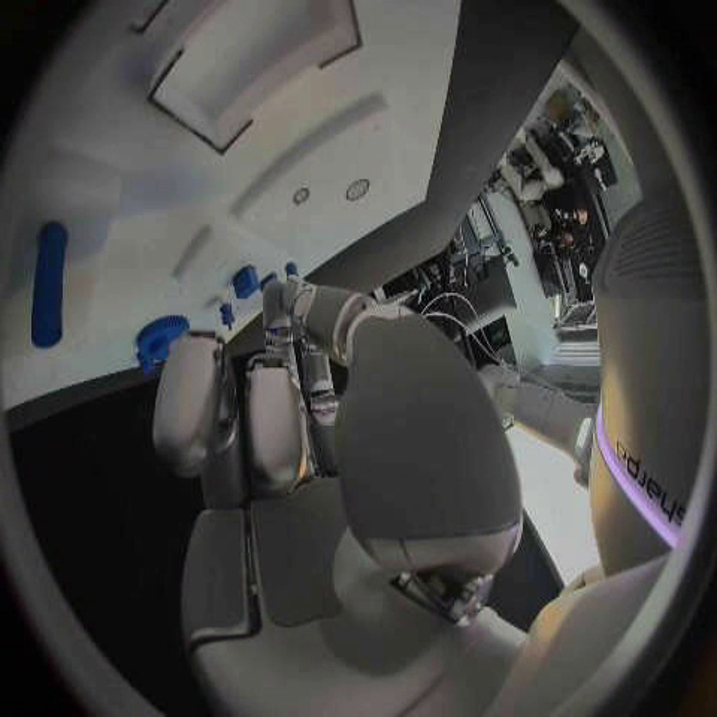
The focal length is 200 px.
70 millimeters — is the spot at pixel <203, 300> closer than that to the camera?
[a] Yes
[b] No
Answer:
b
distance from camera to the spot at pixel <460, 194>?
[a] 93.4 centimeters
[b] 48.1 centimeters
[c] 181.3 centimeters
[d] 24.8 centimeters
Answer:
d
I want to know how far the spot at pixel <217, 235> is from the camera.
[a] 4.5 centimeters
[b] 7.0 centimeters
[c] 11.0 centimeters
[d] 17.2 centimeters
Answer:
c
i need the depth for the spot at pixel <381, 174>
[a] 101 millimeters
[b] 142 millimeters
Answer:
b
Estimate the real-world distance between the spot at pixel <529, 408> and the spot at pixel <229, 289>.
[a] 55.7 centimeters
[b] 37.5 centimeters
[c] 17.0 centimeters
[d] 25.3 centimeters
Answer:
a
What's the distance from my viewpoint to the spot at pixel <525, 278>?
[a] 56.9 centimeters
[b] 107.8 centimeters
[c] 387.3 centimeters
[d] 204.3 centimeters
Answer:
d
